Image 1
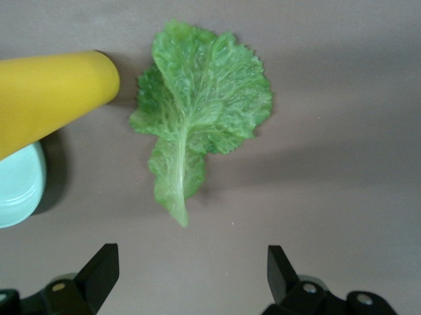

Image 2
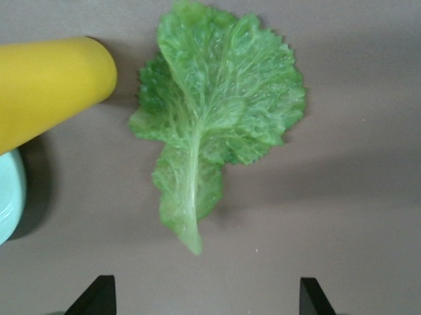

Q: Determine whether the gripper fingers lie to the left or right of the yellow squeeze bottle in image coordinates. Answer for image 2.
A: right
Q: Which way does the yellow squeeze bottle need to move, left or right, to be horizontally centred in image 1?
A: right
